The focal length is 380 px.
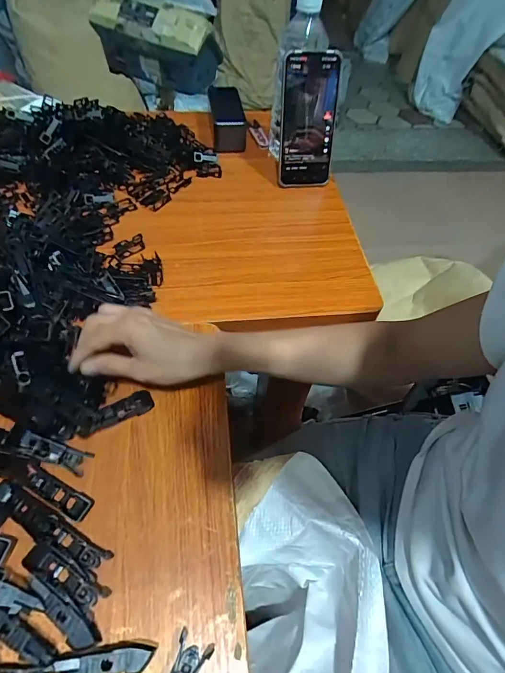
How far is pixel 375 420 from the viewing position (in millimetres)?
481

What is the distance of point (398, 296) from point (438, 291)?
96 millimetres

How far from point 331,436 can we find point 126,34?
0.887 m

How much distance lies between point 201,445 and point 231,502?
57 millimetres

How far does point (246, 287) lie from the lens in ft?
1.507

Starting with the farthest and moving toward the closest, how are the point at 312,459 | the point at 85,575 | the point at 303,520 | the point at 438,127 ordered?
the point at 438,127, the point at 312,459, the point at 303,520, the point at 85,575

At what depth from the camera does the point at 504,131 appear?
1888 mm

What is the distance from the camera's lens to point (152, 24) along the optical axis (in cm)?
74.4

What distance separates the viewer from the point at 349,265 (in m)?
0.490

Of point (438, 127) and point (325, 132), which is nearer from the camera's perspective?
point (325, 132)

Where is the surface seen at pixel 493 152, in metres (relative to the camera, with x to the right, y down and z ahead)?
(1.099, -0.839, 1.722)

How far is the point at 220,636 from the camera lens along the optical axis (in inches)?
10.70

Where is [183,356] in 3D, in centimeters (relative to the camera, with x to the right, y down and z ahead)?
(-5.9, 1.7, 32.4)

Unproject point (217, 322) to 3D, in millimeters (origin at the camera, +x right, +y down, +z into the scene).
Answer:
(-40, -16, 429)

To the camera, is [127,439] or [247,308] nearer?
[127,439]

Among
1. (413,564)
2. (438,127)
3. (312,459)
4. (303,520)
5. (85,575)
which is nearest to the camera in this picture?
(85,575)

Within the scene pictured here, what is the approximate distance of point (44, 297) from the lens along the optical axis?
392mm

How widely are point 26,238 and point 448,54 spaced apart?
2129mm

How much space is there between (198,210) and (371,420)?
0.369 m

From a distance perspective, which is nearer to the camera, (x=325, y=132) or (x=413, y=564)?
(x=413, y=564)

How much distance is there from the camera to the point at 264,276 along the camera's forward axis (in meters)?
0.470

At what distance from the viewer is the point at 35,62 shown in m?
1.322

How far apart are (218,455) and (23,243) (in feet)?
1.003
